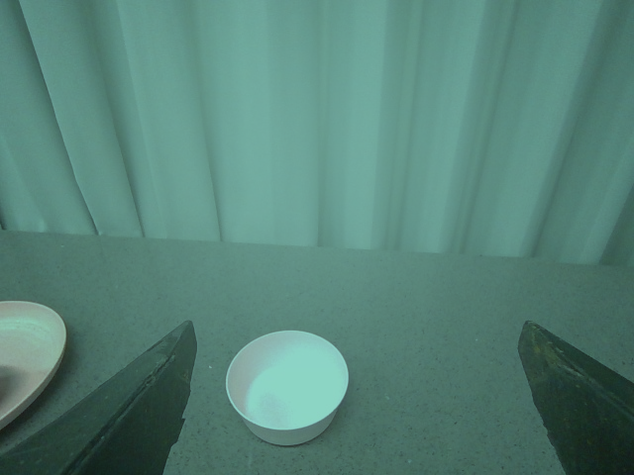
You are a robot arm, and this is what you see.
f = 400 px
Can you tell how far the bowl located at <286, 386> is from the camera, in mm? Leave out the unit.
434

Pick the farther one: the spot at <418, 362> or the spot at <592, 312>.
spot at <592, 312>

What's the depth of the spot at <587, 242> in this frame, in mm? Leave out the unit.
655

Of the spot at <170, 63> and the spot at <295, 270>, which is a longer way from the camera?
spot at <295, 270>

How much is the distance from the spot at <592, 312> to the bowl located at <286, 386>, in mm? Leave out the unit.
441

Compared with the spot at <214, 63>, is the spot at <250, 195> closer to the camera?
no

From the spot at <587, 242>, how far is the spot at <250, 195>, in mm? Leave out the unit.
571

